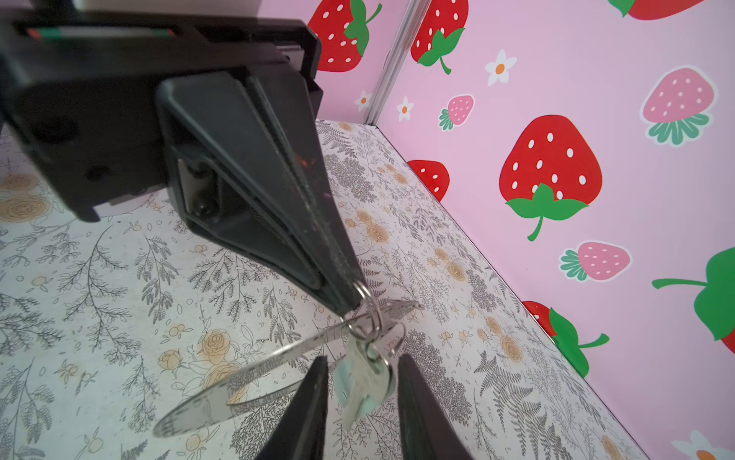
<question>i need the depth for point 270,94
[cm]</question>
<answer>~8.4 cm</answer>
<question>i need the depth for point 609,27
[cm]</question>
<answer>~41.4 cm</answer>
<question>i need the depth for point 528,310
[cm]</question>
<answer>~55.0 cm</answer>
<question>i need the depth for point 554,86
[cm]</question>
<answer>~47.8 cm</answer>
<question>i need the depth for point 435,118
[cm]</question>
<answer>~67.8 cm</answer>
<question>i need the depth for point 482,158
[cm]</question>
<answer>~59.5 cm</answer>
